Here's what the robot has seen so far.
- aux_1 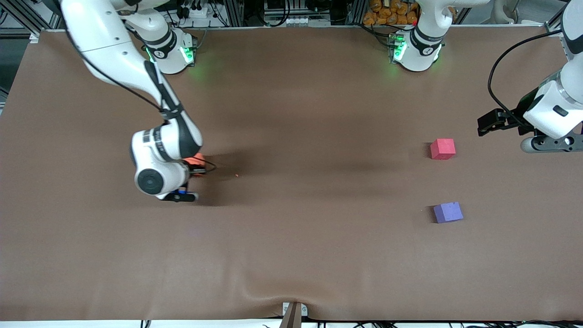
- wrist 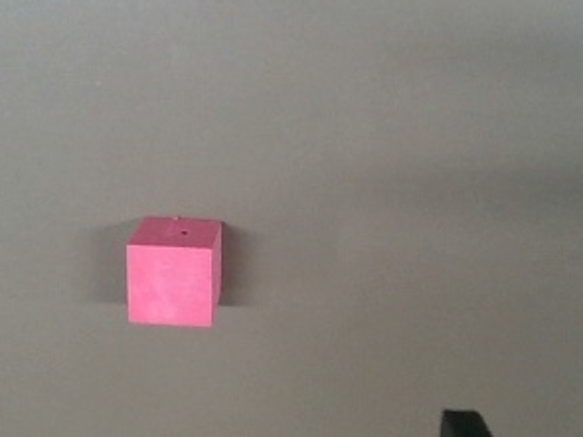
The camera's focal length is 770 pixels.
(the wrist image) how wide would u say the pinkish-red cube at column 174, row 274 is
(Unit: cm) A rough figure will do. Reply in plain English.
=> The real width of the pinkish-red cube at column 174, row 274 is roughly 7cm.
